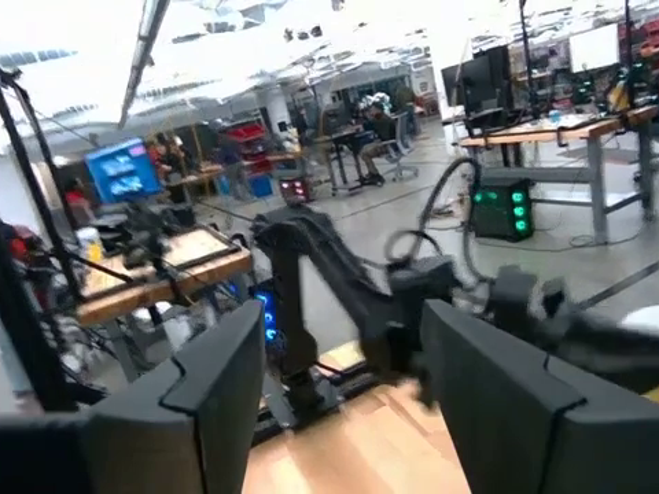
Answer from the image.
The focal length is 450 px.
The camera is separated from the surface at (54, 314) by 1817mm.
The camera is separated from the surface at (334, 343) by 2778mm.
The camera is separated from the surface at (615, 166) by 4145mm.
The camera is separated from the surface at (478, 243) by 3821mm.
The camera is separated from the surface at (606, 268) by 2901mm.
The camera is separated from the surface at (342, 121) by 5927mm.
